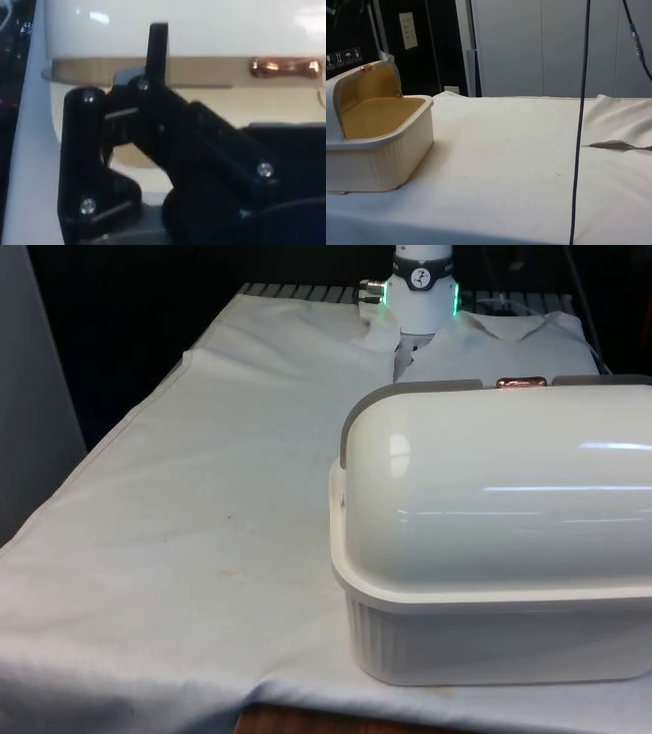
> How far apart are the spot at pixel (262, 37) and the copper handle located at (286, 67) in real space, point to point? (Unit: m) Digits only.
0.023
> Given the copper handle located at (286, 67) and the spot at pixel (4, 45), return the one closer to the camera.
copper handle located at (286, 67)
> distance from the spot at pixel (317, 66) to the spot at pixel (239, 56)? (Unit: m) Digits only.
0.046
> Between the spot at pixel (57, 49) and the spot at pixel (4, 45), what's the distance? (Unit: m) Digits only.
1.131
